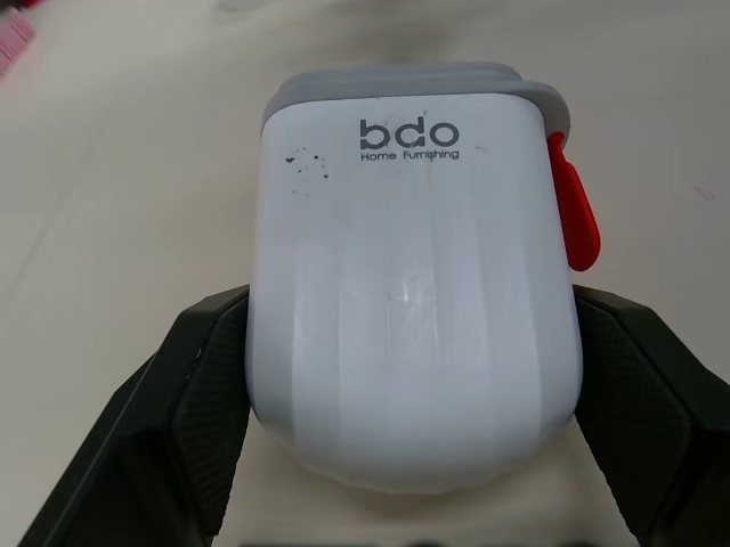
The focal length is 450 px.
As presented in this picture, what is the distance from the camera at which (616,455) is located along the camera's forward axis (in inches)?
2.92

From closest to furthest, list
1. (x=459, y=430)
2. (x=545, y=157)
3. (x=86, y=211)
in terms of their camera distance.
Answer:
(x=459, y=430)
(x=545, y=157)
(x=86, y=211)

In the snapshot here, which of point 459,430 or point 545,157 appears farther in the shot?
point 545,157

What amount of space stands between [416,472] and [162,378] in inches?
1.59

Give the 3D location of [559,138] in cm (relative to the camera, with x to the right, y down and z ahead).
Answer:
(4.4, -3.1, 10.4)

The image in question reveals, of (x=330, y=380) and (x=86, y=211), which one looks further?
(x=86, y=211)

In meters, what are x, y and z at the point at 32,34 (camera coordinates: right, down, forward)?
(-0.269, -0.188, 0.352)

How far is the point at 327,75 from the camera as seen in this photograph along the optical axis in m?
0.097

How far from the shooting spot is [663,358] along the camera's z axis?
0.066 m

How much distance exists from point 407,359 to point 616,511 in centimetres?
4.7

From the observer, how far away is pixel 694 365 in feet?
0.211

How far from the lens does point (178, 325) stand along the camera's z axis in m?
0.074

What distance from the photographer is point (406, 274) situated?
0.252 feet

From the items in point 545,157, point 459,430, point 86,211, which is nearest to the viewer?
point 459,430

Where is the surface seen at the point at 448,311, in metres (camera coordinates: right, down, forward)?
(0.013, 0.007, 0.074)

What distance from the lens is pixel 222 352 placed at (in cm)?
7.7

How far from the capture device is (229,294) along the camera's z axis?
91 millimetres

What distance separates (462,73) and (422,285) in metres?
0.049

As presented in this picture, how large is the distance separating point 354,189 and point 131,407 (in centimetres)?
5.1

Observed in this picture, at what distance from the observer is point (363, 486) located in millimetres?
73

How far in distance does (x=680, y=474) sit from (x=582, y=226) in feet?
0.177

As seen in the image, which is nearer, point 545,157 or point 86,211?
point 545,157
